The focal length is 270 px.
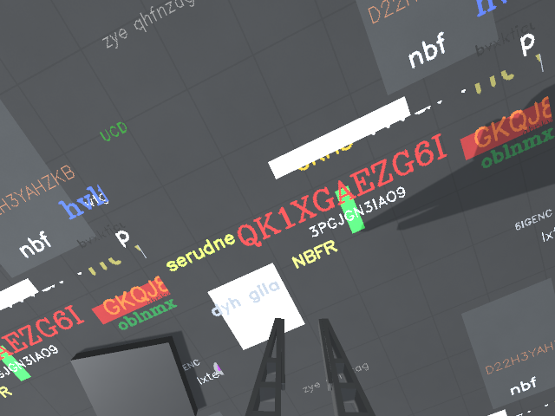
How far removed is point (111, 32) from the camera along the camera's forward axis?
0.472 feet

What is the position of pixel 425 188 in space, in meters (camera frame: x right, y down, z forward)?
(0.095, -0.013, 0.171)

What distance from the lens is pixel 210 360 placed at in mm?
200

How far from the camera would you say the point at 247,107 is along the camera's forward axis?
6.12 inches

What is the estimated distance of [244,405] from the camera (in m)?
0.212

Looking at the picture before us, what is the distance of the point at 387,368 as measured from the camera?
20.7 cm

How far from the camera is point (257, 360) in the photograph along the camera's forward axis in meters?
0.202

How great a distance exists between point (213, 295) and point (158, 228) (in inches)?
2.37

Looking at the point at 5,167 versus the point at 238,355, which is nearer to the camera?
the point at 5,167

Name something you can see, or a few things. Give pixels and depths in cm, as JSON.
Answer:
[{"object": "tile", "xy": [136, 380], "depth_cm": 19.5}]

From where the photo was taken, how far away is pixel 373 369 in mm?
207

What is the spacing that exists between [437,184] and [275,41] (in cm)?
13.2

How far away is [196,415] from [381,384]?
0.151 m

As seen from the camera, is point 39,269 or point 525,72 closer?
point 525,72

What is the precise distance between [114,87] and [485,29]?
0.211 metres

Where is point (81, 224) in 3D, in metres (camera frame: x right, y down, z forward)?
(-0.126, 0.011, 0.171)

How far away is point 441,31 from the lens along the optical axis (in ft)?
0.487

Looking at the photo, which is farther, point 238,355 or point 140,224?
point 238,355
